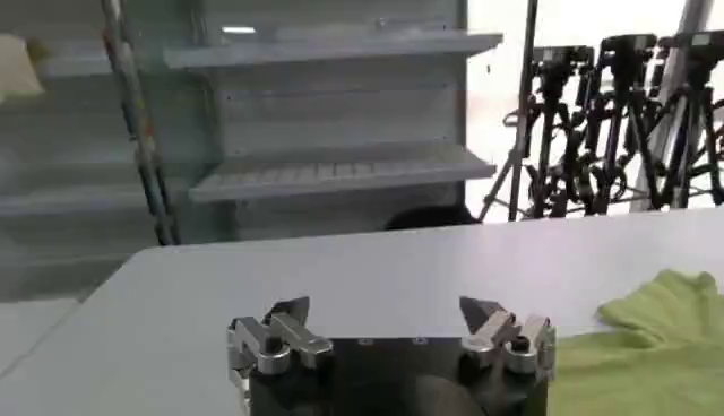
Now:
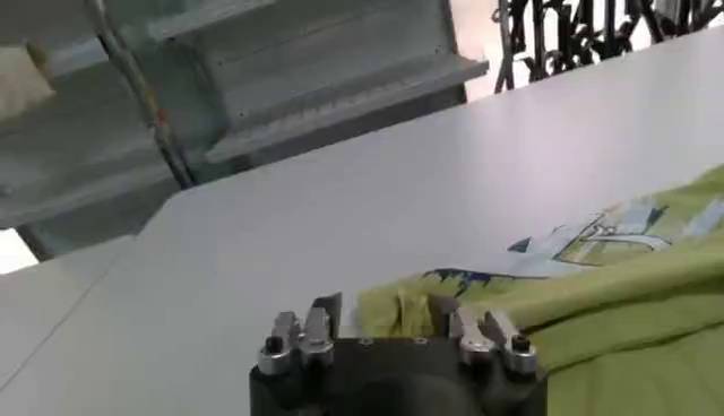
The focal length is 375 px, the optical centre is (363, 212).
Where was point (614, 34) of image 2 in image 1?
[614, 165]
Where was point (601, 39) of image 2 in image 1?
[600, 165]
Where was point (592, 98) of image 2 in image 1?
[618, 263]
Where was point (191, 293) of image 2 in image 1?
out of view
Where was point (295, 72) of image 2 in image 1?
[302, 126]
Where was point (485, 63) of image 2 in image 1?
[493, 167]
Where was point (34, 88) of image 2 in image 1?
[23, 83]
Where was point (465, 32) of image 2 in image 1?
[475, 129]
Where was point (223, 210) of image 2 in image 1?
[192, 296]
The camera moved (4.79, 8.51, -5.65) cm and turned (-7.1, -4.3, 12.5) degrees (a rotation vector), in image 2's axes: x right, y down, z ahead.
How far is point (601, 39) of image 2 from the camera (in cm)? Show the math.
Same point in image 1: (600, 165)
Lens distortion: small
Without the rotation = (600, 165) rotated by (7.1, 4.3, -12.5) degrees = (627, 55)
Parallax in x = 627 − 601 = 26 px
Pixels from centre = 627 − 363 = 264 px
Depth = (focal length × move right − pixels from centre × move ahead) / parallax = (375 × 4.79 − 264 × (-5.65)) / 26 = (1796.25 − (-1491.6)) / 26 = 3287.85 / 26 = 126.5 cm
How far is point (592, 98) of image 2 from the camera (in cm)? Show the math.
Same point in image 1: (618, 263)
Lens distortion: small
Without the rotation = (618, 263) rotated by (7.1, 4.3, -12.5) degrees = (662, 156)
Parallax in x = 662 − 592 = 70 px
Pixels from centre = 662 − 363 = 299 px
Depth = (focal length × move right − pixels from centre × move ahead) / parallax = (375 × 4.79 − 299 × (-5.65)) / 70 = (1796.25 − (-1689.35)) / 70 = 3485.6 / 70 = 49.8 cm
